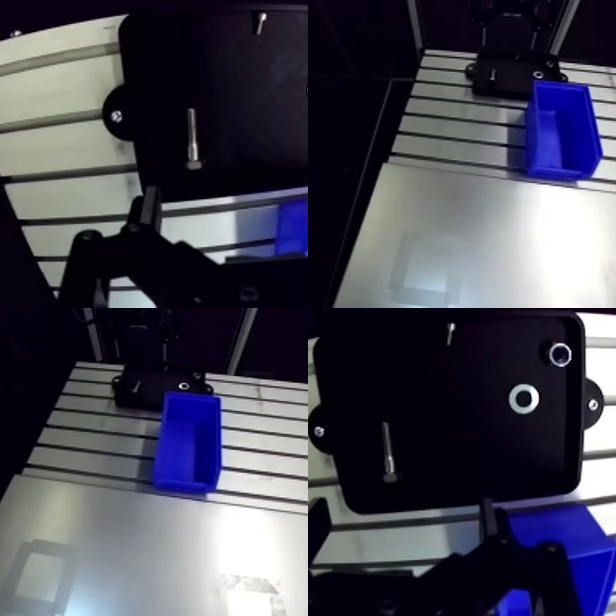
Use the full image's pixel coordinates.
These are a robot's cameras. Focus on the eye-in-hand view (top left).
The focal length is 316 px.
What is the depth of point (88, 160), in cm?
25.7
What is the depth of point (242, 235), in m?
0.300
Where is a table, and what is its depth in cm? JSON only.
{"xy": [51, 90], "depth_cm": 23.0}
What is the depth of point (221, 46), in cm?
21.8
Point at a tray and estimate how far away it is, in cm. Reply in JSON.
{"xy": [246, 98], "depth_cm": 23.6}
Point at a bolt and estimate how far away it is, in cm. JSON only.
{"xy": [194, 139], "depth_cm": 23.6}
